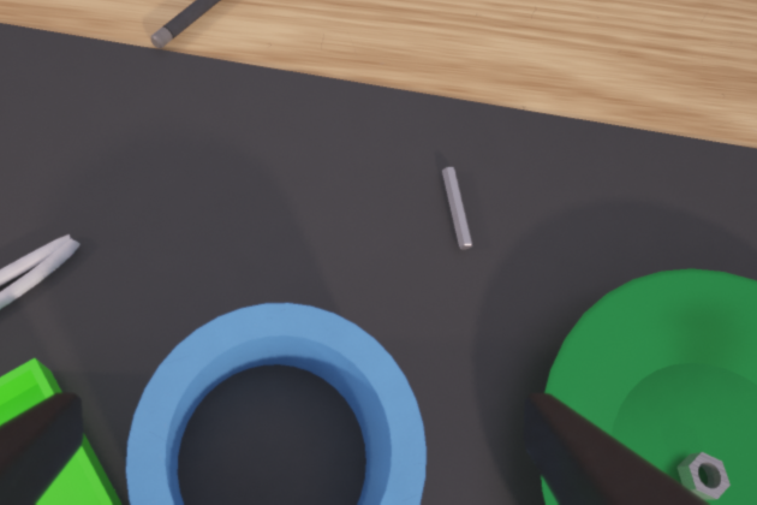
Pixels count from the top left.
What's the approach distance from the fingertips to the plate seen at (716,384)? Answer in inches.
5.8 in

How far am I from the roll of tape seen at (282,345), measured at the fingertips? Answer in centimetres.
10.3 cm

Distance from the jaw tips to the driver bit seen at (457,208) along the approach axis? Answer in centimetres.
17.6 cm

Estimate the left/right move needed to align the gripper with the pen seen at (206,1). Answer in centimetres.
left 6.3 cm

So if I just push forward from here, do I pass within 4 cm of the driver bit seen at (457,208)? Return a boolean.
false

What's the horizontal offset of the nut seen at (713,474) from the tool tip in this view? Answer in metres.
right 0.169 m

